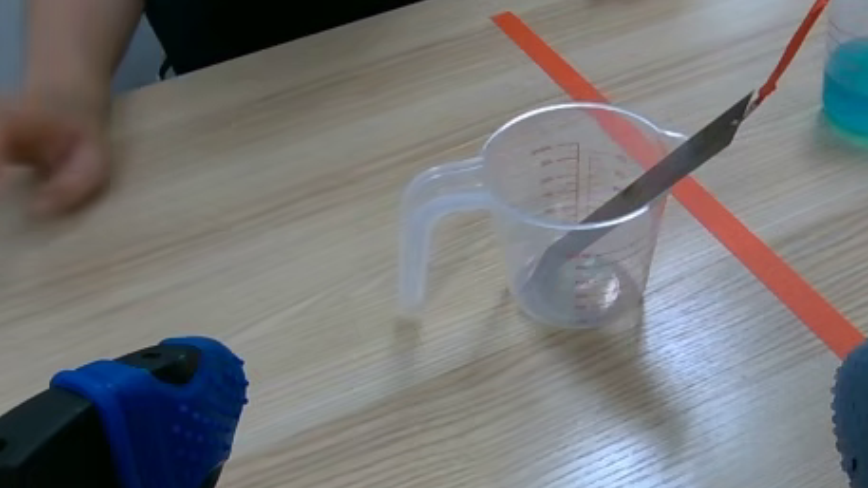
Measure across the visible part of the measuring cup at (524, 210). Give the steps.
Real span ≈ 12.1 cm
Edges: (403, 200), (660, 222)
Apparent span = √((660 − 403)² + (222 − 200)²) = 258 px
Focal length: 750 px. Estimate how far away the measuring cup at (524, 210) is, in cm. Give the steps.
Distance from the camera = focal length × real span / apparent span = 750 × 12.1 / 258 = 35.2 cm
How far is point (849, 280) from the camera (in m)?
0.397
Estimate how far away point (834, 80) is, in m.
0.466
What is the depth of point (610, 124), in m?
0.367
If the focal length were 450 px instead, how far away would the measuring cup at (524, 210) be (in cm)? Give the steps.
Distance from the camera = focal length × real span / apparent span = 450 × 12.1 / 258 = 21.1 cm
